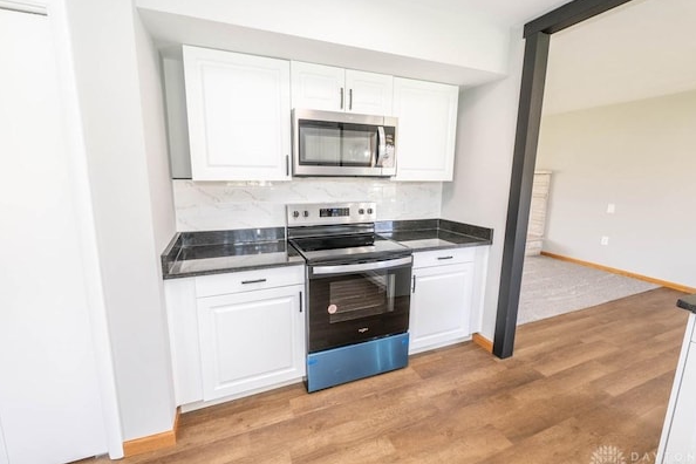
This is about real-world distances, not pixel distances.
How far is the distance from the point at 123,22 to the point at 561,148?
584 centimetres

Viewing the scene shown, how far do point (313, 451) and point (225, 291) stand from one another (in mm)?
960

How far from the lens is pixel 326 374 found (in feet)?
6.38

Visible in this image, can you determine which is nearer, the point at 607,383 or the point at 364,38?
the point at 364,38

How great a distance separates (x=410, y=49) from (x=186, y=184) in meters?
1.69

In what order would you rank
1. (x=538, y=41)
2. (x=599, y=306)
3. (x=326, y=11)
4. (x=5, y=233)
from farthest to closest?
(x=599, y=306)
(x=538, y=41)
(x=326, y=11)
(x=5, y=233)

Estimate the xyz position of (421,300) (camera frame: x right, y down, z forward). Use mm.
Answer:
(547, 512, 2226)

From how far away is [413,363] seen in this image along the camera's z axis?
7.48 ft

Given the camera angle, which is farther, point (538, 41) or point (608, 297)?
point (608, 297)

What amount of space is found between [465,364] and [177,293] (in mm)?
2052

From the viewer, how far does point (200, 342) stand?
1.67 meters

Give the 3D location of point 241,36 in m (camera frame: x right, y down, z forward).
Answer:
(-0.57, -1.04, 1.54)

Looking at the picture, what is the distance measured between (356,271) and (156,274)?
107 centimetres

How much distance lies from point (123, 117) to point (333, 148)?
1.10m

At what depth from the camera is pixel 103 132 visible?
1.24 meters

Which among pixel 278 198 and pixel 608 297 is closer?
pixel 278 198

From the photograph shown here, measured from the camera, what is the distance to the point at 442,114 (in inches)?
90.9

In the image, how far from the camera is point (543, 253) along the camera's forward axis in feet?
17.4

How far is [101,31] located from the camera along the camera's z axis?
1.17 m

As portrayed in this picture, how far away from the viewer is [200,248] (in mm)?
2013

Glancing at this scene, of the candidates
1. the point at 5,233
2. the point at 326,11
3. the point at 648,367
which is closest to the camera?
the point at 5,233

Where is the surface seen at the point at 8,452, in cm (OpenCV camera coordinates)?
(-154, 100, 134)

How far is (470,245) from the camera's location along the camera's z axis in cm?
228
